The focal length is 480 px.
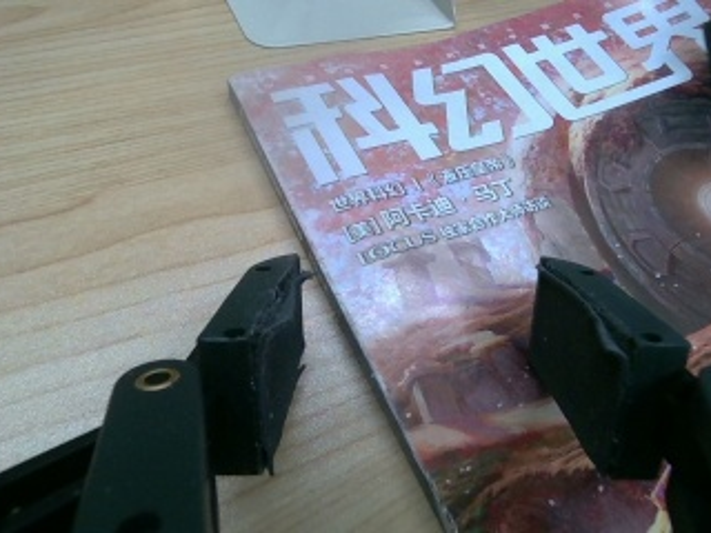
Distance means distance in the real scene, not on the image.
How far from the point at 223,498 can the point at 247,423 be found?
31 mm

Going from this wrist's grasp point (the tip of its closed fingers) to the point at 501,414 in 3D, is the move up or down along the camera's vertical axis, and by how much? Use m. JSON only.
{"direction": "down", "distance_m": 0.023}

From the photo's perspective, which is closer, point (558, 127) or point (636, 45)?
point (558, 127)

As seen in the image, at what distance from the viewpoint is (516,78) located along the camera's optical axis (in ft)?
0.537

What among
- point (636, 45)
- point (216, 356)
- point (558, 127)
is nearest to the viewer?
point (216, 356)

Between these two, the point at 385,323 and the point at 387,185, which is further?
the point at 387,185

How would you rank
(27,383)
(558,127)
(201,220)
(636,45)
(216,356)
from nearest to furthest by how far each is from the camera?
(216,356) < (27,383) < (201,220) < (558,127) < (636,45)

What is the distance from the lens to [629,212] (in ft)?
0.443

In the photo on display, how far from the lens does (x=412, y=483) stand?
95 millimetres

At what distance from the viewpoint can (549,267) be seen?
8.9cm

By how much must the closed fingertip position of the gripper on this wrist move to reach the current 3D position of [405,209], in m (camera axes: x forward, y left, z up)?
(0.014, 0.000, 0.023)

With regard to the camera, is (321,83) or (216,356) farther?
(321,83)

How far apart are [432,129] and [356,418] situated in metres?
0.089

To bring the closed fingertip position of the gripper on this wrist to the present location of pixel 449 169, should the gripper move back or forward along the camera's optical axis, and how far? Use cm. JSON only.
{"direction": "forward", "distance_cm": 2.4}

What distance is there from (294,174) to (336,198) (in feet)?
0.046

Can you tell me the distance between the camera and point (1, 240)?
115 millimetres

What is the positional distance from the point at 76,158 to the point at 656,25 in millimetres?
204

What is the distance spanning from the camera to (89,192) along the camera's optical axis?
0.416 ft

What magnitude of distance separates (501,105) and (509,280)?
69 millimetres

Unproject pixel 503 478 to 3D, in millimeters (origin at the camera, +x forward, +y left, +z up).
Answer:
(90, -28, -40)

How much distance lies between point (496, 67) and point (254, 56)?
85 mm

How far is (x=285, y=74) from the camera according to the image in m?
0.155

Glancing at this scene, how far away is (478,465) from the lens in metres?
0.091

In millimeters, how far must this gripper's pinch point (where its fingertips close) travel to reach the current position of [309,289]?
25

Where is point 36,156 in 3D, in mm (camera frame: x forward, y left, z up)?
(132, 86, 30)

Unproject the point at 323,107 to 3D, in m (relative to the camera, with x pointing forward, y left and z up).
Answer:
(0.146, 0.010, 0.048)

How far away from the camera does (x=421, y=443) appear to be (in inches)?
3.70
